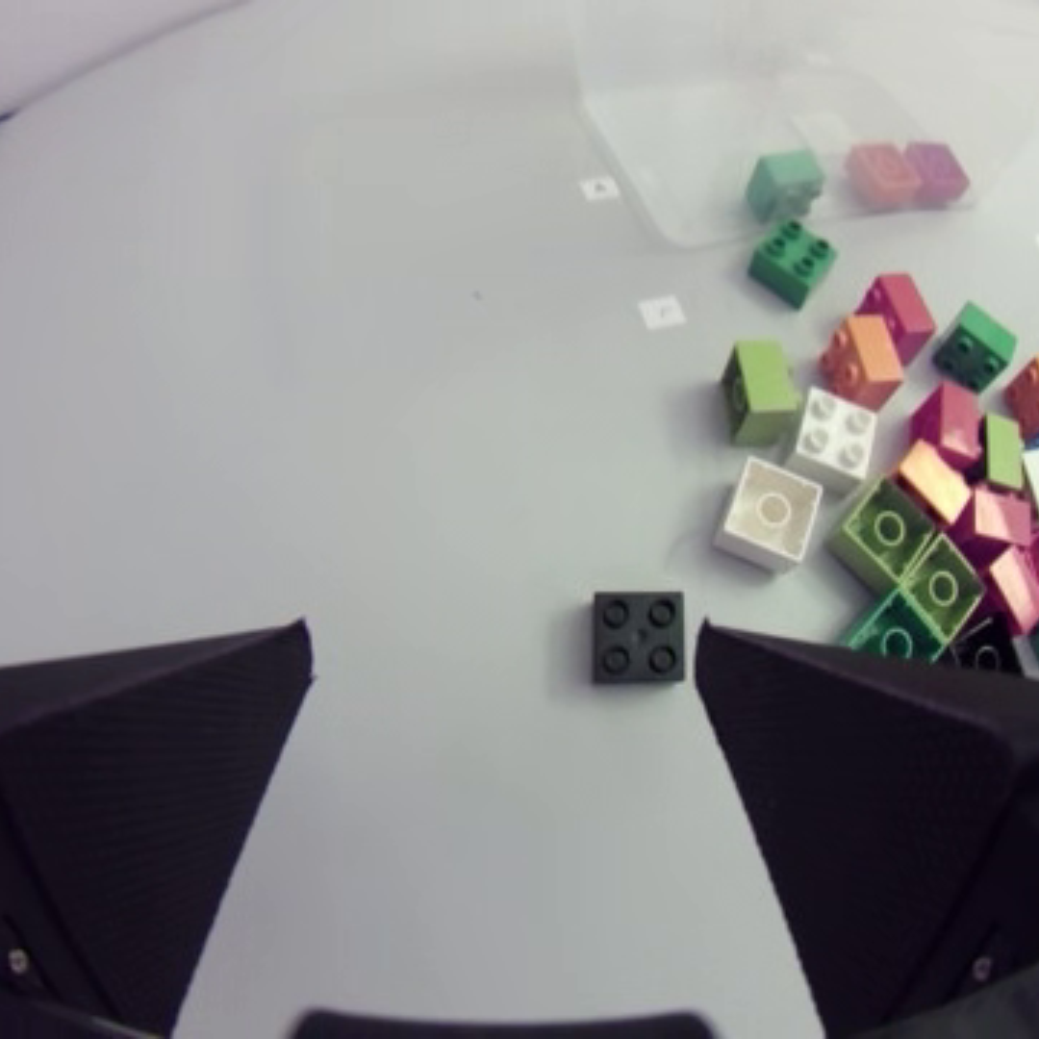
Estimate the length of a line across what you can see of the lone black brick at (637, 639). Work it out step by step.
Actual size: about 3.1 cm
Endpoints: (637, 593), (637, 682)
Size in pixels = 682 - 593 = 89 px
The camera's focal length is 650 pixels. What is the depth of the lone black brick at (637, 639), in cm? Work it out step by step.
Depth = focal length * actual size / size in pixels = 650 * 3.1 / 89 = 22.6 cm
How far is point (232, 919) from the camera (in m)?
0.199
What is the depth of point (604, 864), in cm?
20.1
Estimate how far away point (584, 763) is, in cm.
21.6
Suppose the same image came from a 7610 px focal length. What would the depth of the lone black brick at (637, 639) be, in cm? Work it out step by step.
Depth = focal length * actual size / size in pixels = 7610 * 3.1 / 89 = 265.1 cm
